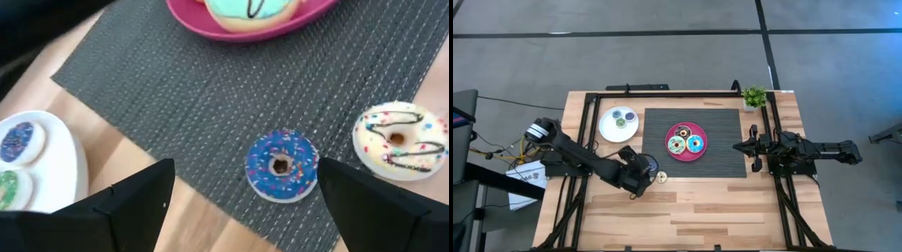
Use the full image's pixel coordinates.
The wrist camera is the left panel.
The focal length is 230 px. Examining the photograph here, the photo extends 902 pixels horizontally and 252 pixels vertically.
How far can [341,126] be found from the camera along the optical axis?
0.165 m

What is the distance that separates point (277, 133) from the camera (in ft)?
0.533

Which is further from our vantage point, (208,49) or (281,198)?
(208,49)

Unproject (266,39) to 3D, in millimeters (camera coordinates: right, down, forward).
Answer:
(38, -78, 211)

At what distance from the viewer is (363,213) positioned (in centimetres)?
7.5

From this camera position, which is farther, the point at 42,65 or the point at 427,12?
the point at 42,65

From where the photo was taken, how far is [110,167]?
0.218 metres

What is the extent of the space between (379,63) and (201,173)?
0.520ft

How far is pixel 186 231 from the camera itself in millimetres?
174

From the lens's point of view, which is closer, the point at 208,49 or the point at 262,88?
the point at 262,88

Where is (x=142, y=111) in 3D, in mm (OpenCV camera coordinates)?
(-80, -14, 229)

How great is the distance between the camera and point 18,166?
0.777ft

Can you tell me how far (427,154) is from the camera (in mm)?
130

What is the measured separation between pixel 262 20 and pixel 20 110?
1.035 feet

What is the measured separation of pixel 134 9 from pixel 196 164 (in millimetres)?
223

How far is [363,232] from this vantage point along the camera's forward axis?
0.075 meters

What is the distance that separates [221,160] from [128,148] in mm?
95
